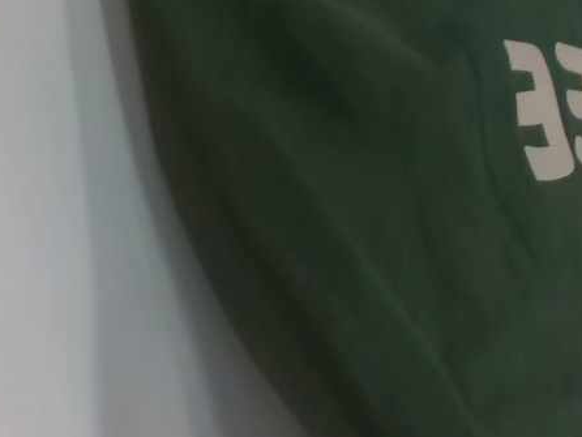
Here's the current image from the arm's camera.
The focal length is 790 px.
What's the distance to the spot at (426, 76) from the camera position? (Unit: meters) 0.252 meters
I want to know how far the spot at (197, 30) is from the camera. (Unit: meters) 0.193 meters
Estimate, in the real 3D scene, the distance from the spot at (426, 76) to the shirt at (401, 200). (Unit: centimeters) 4.5 centimeters
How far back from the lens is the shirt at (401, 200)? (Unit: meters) 0.234 meters
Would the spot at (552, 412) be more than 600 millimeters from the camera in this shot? Nope
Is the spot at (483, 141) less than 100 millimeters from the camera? Nope
